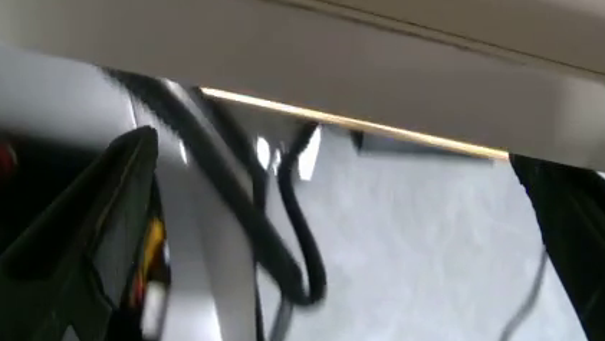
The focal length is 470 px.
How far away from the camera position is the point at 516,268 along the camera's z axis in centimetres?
86.7

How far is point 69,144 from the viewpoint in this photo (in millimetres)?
402

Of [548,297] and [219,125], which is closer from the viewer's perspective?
[219,125]

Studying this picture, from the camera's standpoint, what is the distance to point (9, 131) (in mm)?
393

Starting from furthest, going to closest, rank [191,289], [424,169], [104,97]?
1. [424,169]
2. [191,289]
3. [104,97]

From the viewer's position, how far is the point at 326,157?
2.379ft

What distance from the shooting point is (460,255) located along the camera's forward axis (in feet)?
2.75

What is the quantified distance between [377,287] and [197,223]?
0.47m

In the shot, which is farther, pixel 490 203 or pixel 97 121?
pixel 490 203

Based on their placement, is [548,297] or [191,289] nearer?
[191,289]

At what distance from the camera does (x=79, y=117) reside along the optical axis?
0.39 metres

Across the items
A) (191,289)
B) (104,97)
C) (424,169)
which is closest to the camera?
(104,97)

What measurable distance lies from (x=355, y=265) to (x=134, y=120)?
1.764 ft

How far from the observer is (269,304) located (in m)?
0.58

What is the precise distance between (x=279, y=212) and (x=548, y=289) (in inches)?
21.99

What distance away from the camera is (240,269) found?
0.53 meters

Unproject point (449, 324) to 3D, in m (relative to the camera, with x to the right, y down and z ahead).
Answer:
(0.282, 0.296, 0.917)

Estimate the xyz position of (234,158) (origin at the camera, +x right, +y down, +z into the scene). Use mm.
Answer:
(-64, -11, 450)

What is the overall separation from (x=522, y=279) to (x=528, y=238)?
9.5cm

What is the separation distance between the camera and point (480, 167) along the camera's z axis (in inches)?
29.85

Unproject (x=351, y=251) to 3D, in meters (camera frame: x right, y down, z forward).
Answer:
(0.083, 0.137, 0.812)

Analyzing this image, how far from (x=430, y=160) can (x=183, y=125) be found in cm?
46.3

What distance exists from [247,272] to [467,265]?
1.581ft
